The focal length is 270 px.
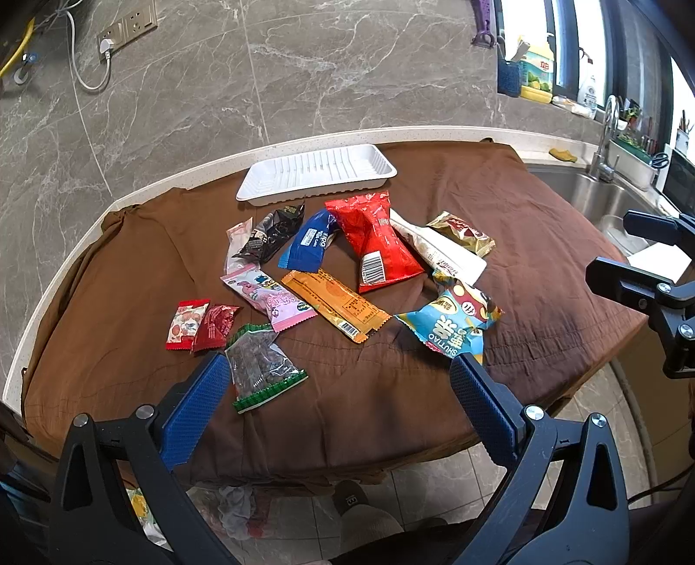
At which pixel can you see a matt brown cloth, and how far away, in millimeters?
(521, 226), 335 millimeters

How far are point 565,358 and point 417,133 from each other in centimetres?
56.2

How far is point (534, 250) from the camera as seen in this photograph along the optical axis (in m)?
0.299

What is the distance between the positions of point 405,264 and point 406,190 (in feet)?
0.676

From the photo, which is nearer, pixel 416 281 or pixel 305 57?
pixel 416 281

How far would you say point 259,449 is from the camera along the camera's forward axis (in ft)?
0.551

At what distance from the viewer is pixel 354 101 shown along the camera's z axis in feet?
1.612

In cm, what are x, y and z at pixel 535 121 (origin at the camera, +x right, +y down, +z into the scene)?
(59.0, -48.8, 54.6)

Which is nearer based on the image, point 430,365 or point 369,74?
point 430,365

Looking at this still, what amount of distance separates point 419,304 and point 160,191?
0.617 metres

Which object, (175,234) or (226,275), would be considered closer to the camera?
(226,275)

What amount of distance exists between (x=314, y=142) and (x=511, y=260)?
0.460 metres

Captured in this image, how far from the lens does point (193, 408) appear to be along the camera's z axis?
73 mm

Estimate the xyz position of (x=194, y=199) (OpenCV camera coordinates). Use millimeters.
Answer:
(-307, -173, 484)

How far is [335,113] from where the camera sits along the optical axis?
50.5cm

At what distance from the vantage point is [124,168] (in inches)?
17.71

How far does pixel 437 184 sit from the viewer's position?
0.431 metres

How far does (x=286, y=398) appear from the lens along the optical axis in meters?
0.198

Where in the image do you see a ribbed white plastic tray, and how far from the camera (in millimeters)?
[317,174], 505 millimeters
